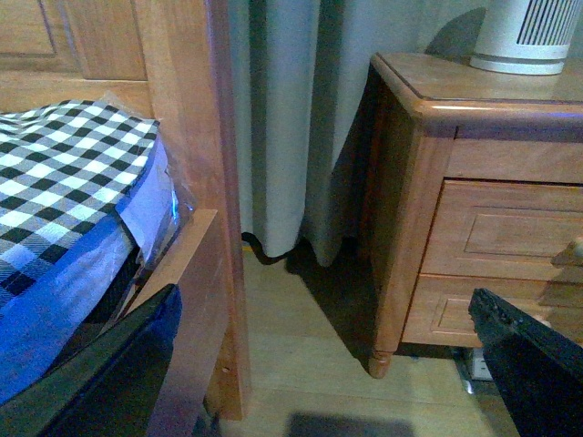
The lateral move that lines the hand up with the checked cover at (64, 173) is 6 inches left.
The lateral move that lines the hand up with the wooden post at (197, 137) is 4 inches left.
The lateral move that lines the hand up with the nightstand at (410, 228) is 6 inches right.
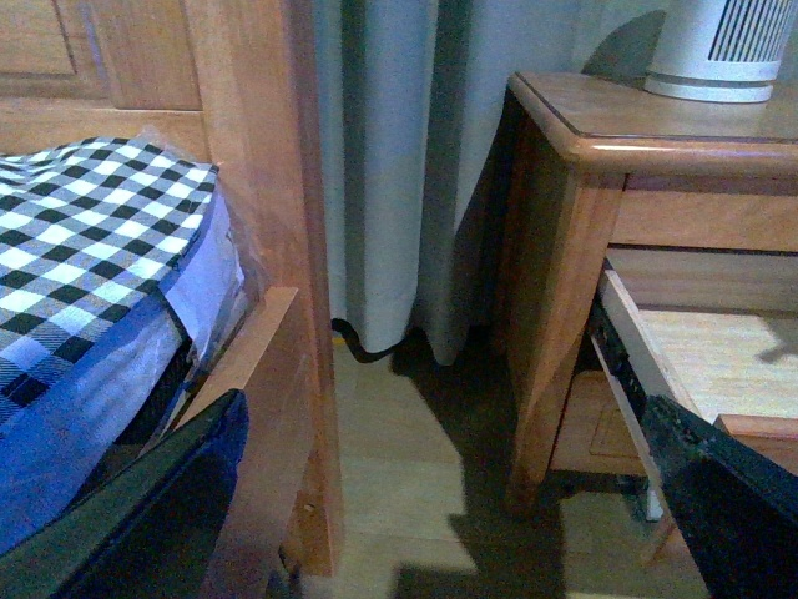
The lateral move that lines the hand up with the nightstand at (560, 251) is 5 inches right.
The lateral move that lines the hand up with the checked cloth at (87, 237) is 6 inches left.
